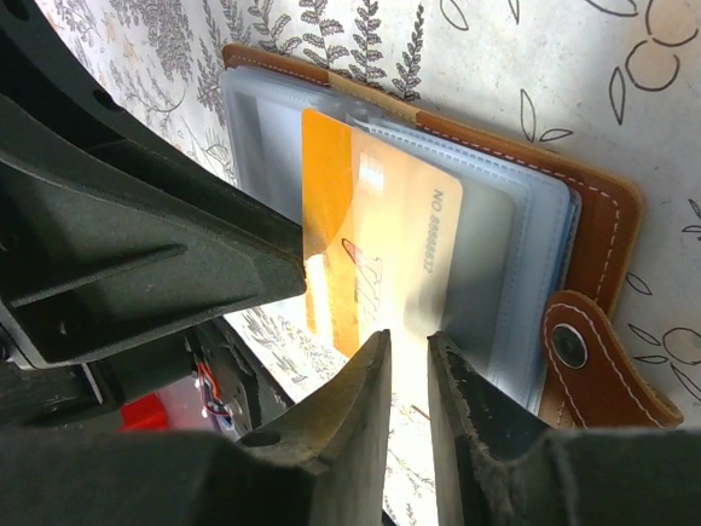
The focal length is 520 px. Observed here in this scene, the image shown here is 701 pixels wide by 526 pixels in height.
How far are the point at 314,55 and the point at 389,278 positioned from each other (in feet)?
0.236

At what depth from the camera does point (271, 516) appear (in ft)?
0.136

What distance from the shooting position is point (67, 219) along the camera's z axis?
15.5 centimetres

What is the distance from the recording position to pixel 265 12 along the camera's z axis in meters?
0.177

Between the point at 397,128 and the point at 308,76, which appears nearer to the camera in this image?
the point at 397,128

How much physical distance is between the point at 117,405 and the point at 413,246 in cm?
29.8

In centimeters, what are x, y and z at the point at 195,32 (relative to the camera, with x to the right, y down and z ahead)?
(-6.4, -9.6, 22.9)

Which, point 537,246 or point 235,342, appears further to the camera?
point 235,342

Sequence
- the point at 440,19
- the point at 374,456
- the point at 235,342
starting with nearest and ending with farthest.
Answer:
the point at 374,456
the point at 440,19
the point at 235,342

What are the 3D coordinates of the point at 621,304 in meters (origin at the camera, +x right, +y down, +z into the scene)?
(0.056, 0.008, 0.101)

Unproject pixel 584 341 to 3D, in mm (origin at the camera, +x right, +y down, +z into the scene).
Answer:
(45, 15, 96)

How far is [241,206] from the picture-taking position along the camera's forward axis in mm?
169

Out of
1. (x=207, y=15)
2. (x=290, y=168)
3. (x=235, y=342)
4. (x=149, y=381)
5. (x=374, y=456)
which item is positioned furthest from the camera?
(x=149, y=381)

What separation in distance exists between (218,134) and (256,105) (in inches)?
3.35

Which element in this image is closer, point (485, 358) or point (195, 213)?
point (485, 358)

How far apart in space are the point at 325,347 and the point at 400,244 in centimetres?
10.8

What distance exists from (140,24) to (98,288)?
0.579 feet

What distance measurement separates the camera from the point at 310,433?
0.077 meters

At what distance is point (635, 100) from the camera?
86mm

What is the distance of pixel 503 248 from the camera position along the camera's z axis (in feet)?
0.370

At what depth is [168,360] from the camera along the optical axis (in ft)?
1.272

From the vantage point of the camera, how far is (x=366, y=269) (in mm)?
155
